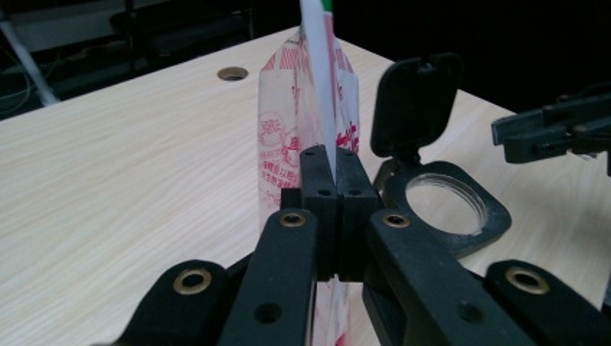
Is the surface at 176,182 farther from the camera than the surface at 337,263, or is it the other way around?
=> the surface at 176,182
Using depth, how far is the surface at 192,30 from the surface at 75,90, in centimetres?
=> ~76.7 centimeters
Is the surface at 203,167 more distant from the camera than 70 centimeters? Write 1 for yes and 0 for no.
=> 0
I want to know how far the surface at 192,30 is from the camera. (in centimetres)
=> ~114.6 centimeters
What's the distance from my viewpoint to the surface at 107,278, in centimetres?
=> ~25.3 centimeters
